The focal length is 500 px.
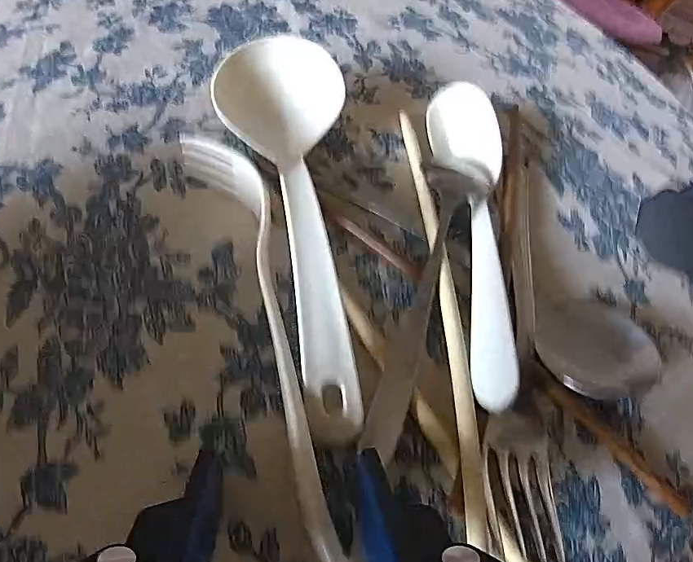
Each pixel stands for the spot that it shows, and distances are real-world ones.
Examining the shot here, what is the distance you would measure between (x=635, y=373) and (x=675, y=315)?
6.2 centimetres

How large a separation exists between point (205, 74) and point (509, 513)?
22.8 centimetres

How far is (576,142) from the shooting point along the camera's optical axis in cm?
25.4

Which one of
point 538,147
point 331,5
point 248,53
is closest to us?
point 248,53

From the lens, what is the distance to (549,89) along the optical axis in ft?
0.943

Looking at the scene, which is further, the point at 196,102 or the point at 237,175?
the point at 196,102

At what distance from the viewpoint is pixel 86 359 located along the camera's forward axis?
133 millimetres

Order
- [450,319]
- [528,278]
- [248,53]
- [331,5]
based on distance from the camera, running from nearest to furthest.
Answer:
1. [450,319]
2. [528,278]
3. [248,53]
4. [331,5]

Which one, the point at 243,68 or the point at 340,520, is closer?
the point at 340,520

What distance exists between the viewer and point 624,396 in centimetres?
15.1

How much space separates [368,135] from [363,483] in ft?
0.511

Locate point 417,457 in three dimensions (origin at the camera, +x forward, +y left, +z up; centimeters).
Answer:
(13.5, -2.1, -4.9)

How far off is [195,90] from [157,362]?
0.465 feet

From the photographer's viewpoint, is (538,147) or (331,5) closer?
(538,147)

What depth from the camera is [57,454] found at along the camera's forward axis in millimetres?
114

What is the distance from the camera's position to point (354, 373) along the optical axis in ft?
0.432

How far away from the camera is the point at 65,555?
9.9cm

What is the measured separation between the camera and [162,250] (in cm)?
16.1

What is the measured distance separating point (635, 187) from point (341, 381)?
0.702 feet

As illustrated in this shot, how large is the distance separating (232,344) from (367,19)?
0.248m

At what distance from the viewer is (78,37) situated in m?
0.242

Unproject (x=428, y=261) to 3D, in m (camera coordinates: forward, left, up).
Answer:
(0.165, -0.027, 0.007)

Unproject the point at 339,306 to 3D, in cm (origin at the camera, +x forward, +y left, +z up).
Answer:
(13.8, 0.2, -0.7)
